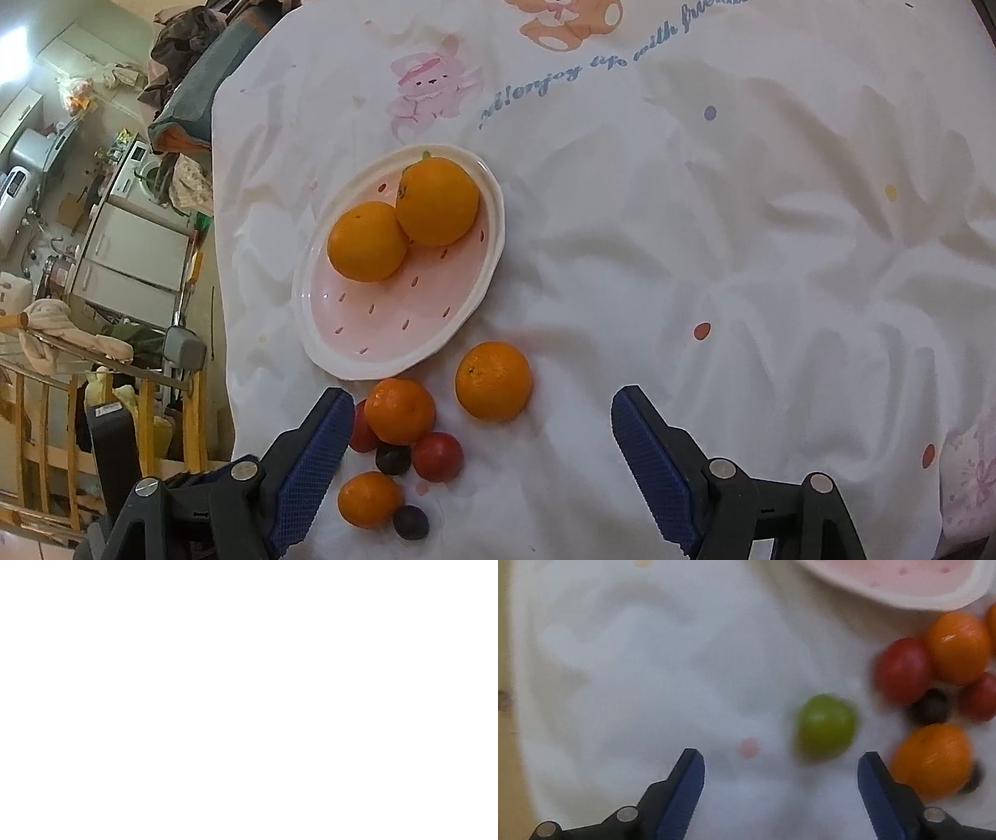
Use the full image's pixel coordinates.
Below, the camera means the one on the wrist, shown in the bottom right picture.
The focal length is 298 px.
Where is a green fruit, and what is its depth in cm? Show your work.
Location: (825, 726)
Edges: (826, 694), (826, 759)
Size in the image = 759 - 694 = 65 px
True size ≈ 3.2 cm
Depth = focal length × true size / size in the image = 298 × 3.2 / 65 = 14.7 cm
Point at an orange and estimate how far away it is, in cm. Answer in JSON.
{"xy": [933, 759], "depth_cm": 12.4}
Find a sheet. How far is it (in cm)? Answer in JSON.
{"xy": [634, 641], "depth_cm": 14.9}
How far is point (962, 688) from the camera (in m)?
0.16
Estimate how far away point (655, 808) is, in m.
0.08
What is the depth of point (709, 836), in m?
0.13
